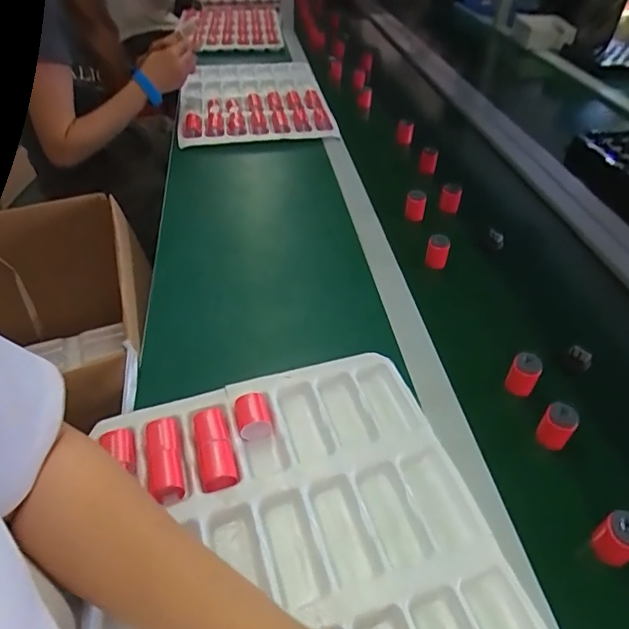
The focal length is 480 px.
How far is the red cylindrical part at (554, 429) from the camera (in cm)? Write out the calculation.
Edges: (569, 405), (545, 448)
Physical size ≈ 4.9 cm
Apparent size = √((569 - 545)² + (448 - 405)²) = 49 px
Depth = focal length · physical size / apparent size = 480 · 4.9 / 49 = 48.0 cm
